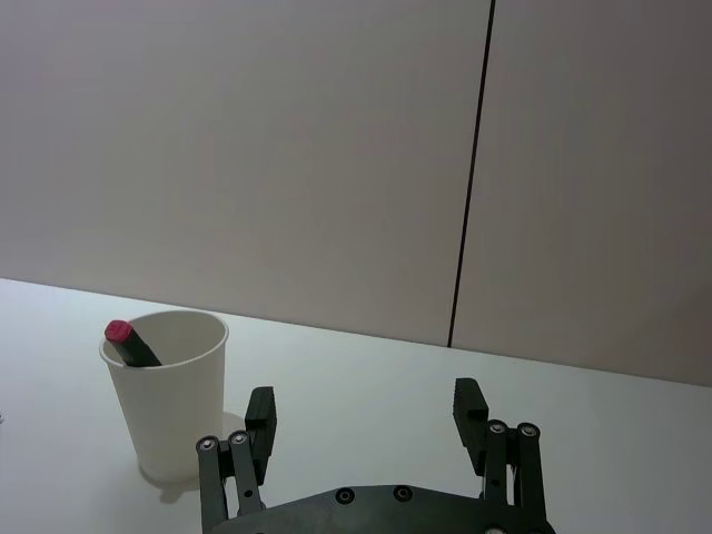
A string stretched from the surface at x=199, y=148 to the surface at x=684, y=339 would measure 58.6 centimeters.
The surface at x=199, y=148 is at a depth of 52.6 centimeters.
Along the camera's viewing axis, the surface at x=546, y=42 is 39.4 centimeters out.
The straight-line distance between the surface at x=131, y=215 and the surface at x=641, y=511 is 62.6 centimeters.
